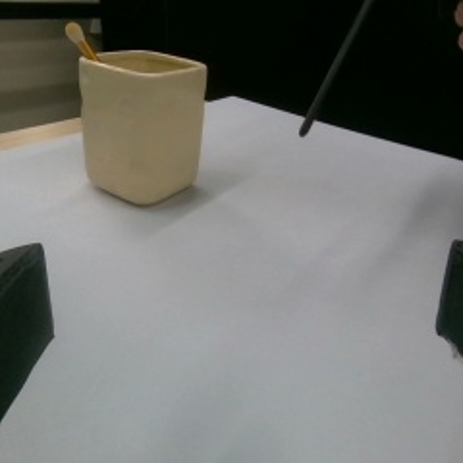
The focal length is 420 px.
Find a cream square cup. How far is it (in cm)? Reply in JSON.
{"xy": [143, 85], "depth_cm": 29.6}
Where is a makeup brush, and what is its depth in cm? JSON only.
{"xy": [74, 27], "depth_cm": 31.0}
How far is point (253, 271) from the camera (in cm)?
29.2
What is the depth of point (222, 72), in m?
1.236
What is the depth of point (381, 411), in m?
0.203
